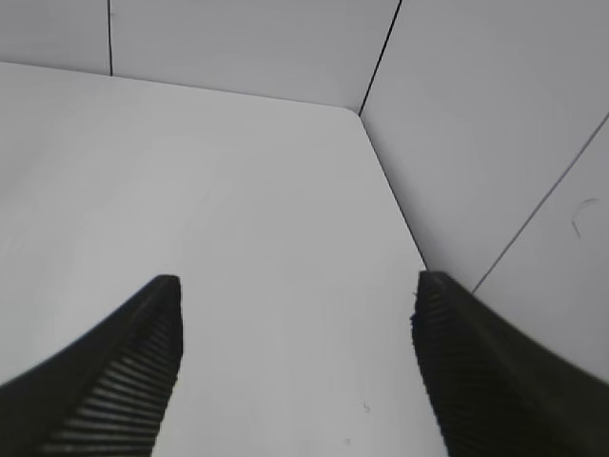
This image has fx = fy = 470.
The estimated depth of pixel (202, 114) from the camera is 65.7 cm.
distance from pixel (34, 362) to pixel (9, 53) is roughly 48.4 cm
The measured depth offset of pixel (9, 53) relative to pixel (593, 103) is 29.7 cm.
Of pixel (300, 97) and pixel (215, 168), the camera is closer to pixel (215, 168).
